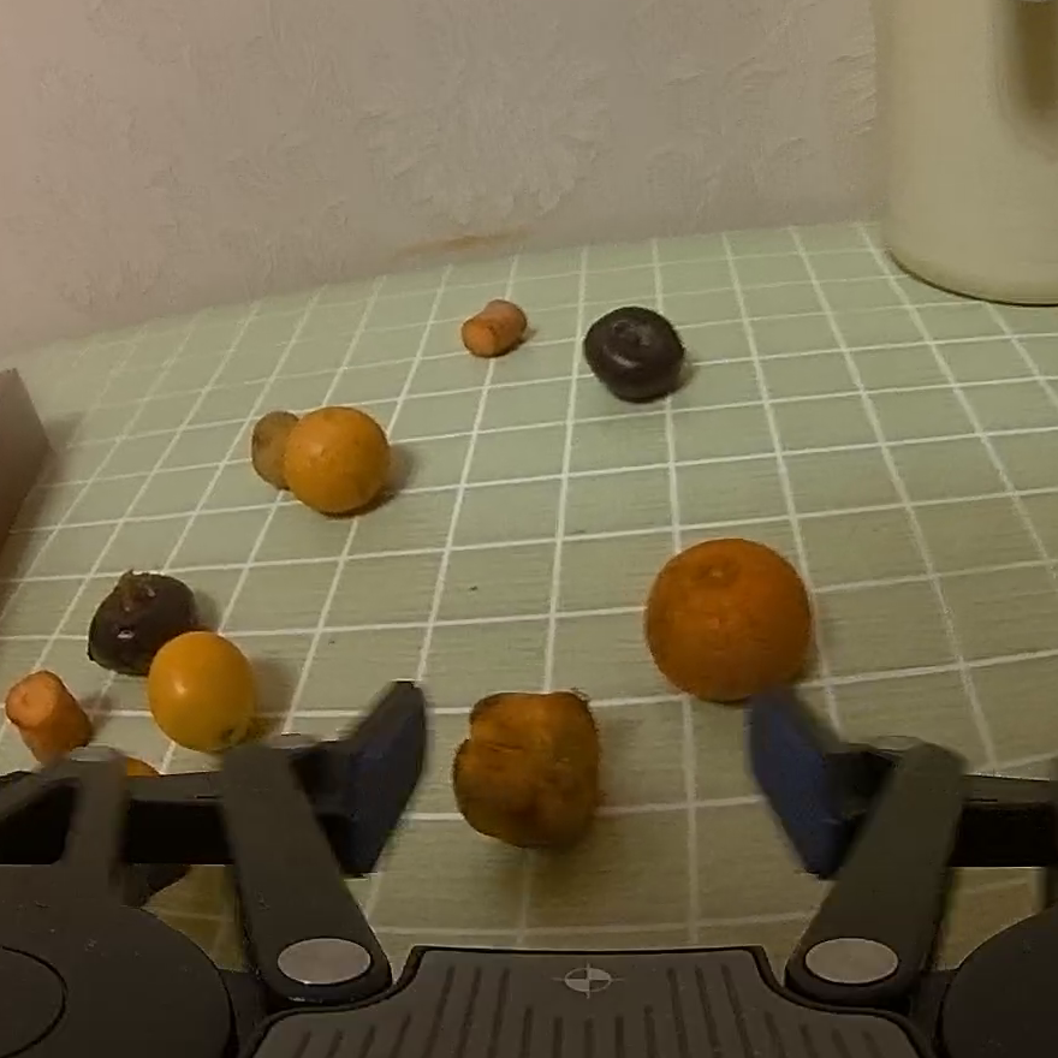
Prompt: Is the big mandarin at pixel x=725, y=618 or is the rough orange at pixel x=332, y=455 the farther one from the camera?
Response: the rough orange

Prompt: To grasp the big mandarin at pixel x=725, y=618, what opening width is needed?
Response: ~0.042 meters

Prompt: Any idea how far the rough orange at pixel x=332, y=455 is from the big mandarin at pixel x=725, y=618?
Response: ~0.159 meters

